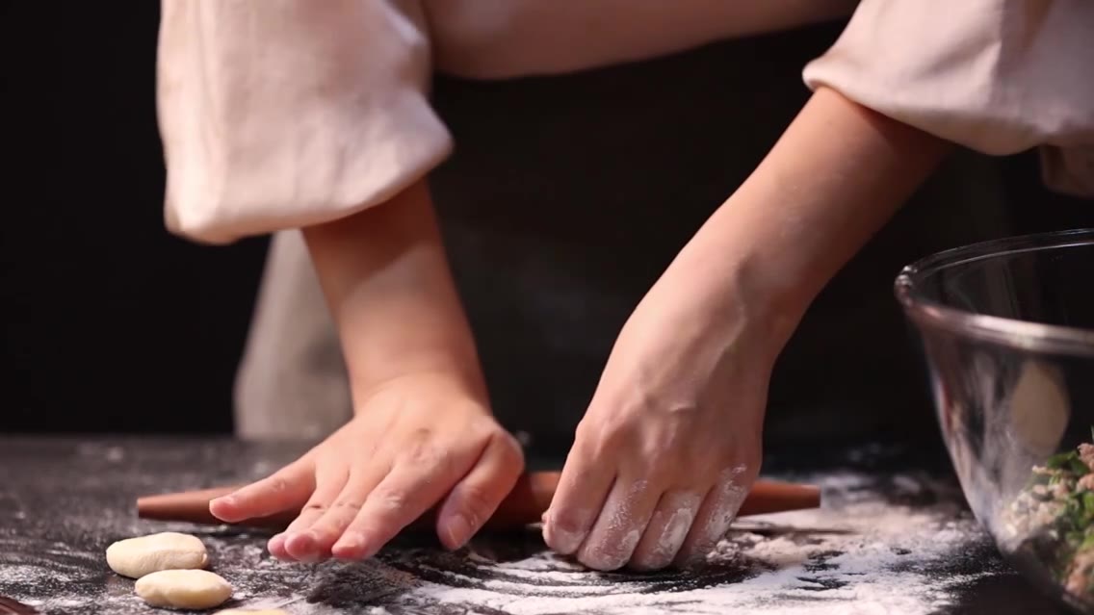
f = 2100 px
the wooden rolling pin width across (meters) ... 0.020
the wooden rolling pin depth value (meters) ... 0.865
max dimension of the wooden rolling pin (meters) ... 0.280
